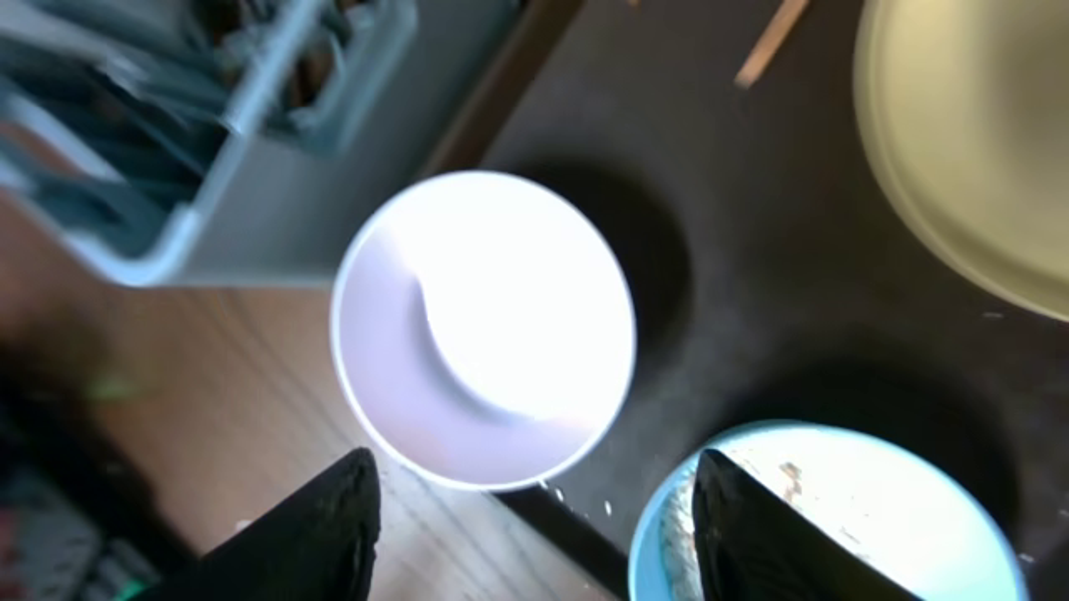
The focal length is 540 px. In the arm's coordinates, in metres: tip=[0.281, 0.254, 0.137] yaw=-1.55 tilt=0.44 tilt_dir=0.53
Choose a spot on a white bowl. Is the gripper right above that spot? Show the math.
White bowl: pixel (485, 314)
Spot straight below the gripper: (597, 378)
Error right in the image ≈ -0.055 m
Error up in the image ≈ 0.020 m
Image right, in the arm's axes = (cos(yaw), sin(yaw)) = (cos(-1.55), sin(-1.55)) = (0.021, -1.000)
Image up, in the arm's axes = (-sin(yaw), cos(yaw)) = (1.000, 0.021)
Move = error right * image right + error up * image up = -0.055 * (0.021, -1.000) + 0.020 * (1.000, 0.021) = (0.019, 0.055) m
New position = tip + move = (0.281, 0.254) + (0.019, 0.055) = (0.300, 0.309) m
Distance to move = sqrt(0.019^2 + 0.055^2) = 0.058 m
Lined up (within 0.02 m)? 0.058 >= 0.02, so no
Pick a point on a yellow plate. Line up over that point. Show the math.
Yellow plate: pixel (962, 59)
Spot straight below the gripper: (597, 378)
Error right in the image ≈ 0.130 m
Error up in the image ≈ 0.119 m
Image right, in the arm's axes = (cos(yaw), sin(yaw)) = (cos(-1.55), sin(-1.55)) = (0.021, -1.000)
Image up, in the arm's axes = (-sin(yaw), cos(yaw)) = (1.000, 0.021)
Move = error right * image right + error up * image up = 0.130 * (0.021, -1.000) + 0.119 * (1.000, 0.021) = (0.122, -0.128) m
New position = tip + move = (0.281, 0.254) + (0.122, -0.128) = (0.403, 0.126) m
Distance to move = sqrt(0.122^2 + (-0.128)^2) = 0.177 m
Lined up before the move (within 0.02 m)? 0.177 >= 0.02, so no
